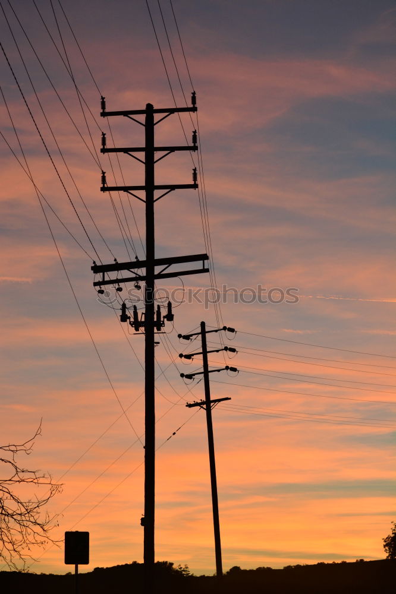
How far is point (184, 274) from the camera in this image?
26.1 m

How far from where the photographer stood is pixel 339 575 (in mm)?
34469

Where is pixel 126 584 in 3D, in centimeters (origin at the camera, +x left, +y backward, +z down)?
(350, -3775, 1409)

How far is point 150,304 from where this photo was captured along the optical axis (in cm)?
2503

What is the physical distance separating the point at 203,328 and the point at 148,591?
22.1 metres

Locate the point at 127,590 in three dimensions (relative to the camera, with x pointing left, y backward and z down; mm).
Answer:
(3343, -36625, 13951)

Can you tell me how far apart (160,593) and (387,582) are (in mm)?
9899

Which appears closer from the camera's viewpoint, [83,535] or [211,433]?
[83,535]

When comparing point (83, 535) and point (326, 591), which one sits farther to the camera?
point (326, 591)

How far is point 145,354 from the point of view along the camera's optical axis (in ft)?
79.1

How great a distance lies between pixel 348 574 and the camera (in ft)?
113

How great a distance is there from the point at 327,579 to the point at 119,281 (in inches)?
675

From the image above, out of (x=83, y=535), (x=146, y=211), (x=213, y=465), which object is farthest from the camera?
(x=213, y=465)

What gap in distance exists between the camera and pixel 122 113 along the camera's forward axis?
26.8 metres

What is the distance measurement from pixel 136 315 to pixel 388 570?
17.8 metres

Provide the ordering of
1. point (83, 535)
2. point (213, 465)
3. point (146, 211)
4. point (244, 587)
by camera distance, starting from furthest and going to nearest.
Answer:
point (213, 465) > point (244, 587) > point (146, 211) > point (83, 535)

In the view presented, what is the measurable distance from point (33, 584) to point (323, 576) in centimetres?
1351

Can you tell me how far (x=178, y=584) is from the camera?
37.1 m

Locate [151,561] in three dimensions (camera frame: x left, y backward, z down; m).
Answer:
(1.34, -22.19, 7.60)

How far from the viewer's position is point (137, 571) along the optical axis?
40.0m

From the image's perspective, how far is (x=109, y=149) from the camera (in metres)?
26.2

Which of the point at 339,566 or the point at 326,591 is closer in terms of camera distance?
the point at 326,591

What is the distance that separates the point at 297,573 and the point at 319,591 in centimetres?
528
